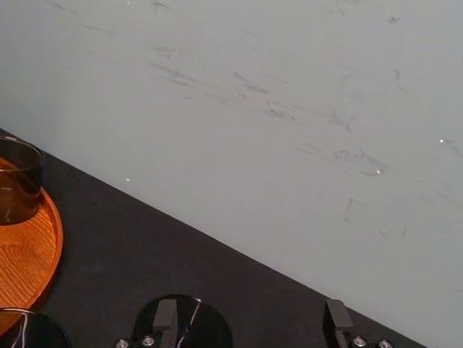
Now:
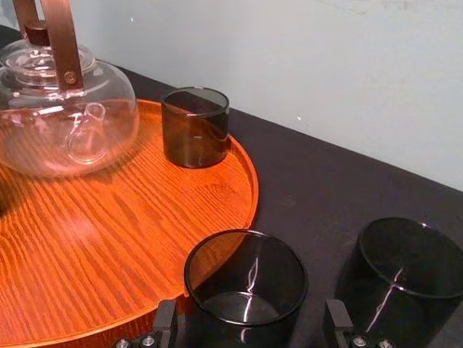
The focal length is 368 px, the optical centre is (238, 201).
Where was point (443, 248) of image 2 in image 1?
[217, 324]
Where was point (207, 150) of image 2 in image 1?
[15, 204]
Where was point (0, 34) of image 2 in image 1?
out of view
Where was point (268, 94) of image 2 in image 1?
[98, 152]
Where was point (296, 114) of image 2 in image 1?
[124, 176]
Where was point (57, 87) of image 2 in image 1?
out of view
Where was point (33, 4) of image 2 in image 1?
out of view
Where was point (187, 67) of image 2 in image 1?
[15, 109]
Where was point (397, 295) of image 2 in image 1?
out of view
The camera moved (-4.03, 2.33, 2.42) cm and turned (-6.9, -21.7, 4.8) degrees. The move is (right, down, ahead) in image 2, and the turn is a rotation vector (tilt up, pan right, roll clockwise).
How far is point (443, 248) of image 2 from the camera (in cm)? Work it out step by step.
In image 1: (217, 324)
Lens distortion: small
Without the rotation = (217, 324) rotated by (6.9, 21.7, -4.8) degrees = (368, 277)
Parallax in x = 368 - 443 = -75 px
Pixels from centre = 368 - 238 = 130 px
Depth = (focal length * move right - pixels from centre * move ahead) / parallax = (368 * (-4.03) - 130 * 2.42) / (-75) = (-1483.04 - 314.6) / (-75) = -1797.64 / (-75) = 24.0 cm
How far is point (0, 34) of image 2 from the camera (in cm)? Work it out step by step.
In image 1: out of view, so can't triangulate
Depth ≈ 70.0 cm
